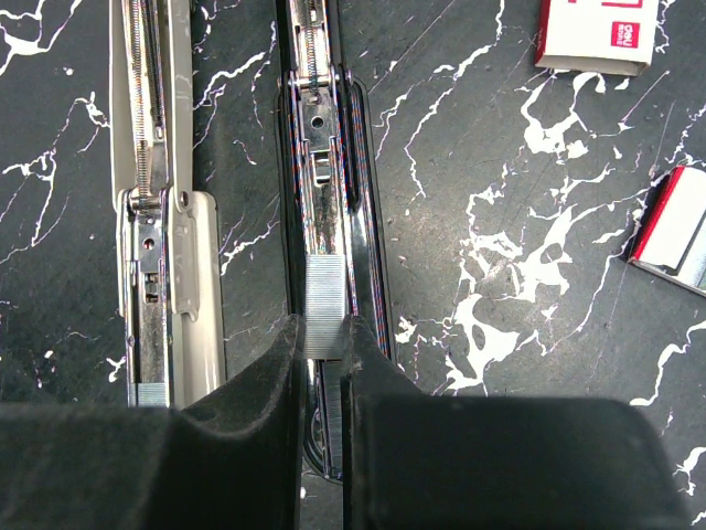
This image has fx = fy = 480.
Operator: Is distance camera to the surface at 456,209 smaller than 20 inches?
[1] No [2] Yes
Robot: [2]
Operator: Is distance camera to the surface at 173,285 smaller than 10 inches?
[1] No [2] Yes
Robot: [2]
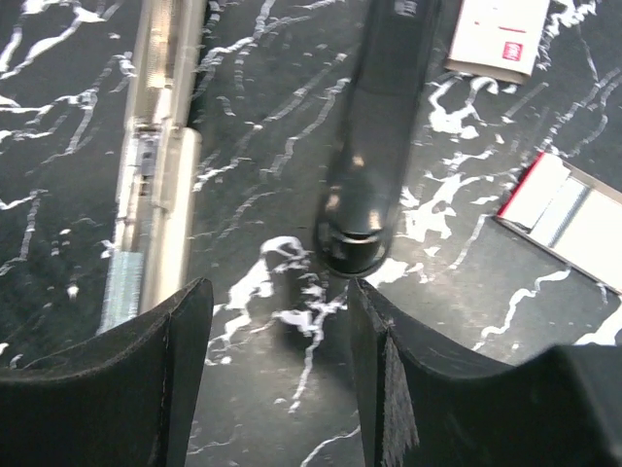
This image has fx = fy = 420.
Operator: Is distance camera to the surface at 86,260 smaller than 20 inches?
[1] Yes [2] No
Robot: [1]
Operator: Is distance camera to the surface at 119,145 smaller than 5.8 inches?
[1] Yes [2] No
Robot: [2]
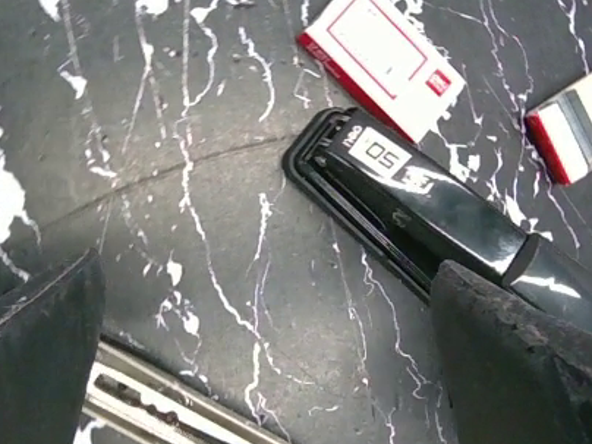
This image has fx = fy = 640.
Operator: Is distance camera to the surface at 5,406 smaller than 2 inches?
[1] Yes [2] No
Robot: [2]
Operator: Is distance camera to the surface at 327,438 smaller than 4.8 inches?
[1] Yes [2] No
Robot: [2]
